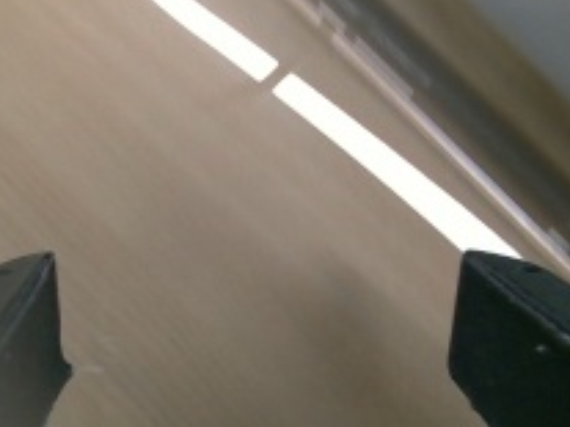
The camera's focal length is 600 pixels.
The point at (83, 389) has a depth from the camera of 13.7 centimeters.
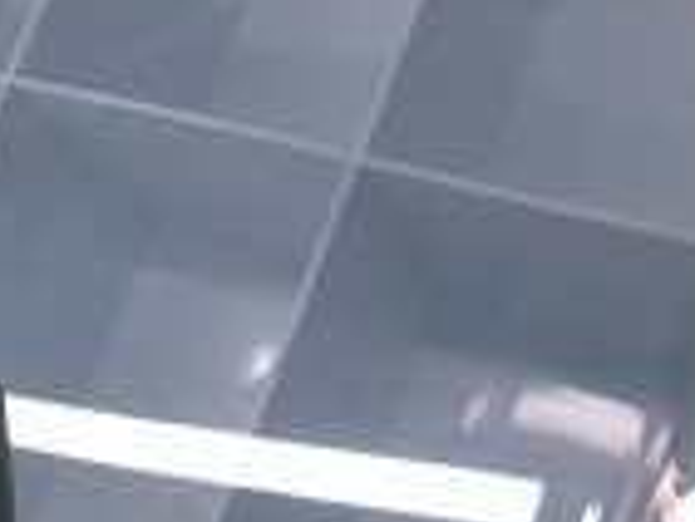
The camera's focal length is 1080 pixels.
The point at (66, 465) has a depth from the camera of 20.7 centimeters.
